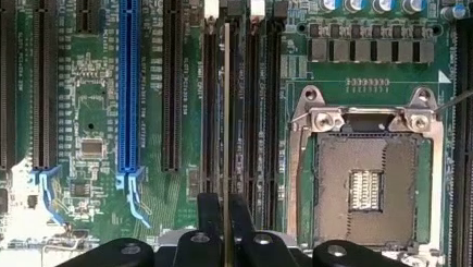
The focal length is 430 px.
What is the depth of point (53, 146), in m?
0.207
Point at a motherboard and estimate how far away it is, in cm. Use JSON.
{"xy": [92, 169], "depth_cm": 21.1}
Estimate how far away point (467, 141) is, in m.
0.206
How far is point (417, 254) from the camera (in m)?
0.209
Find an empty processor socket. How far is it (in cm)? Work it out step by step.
Position in the image: (368, 185)
Endpoints: (318, 188), (416, 191)
Apparent size = √((416 − 318)² + (191 − 188)²) = 98 px
Real size ≈ 4.9 cm
Depth = focal length × real size ÷ apparent size = 430 × 4.9 ÷ 98 = 21.5 cm
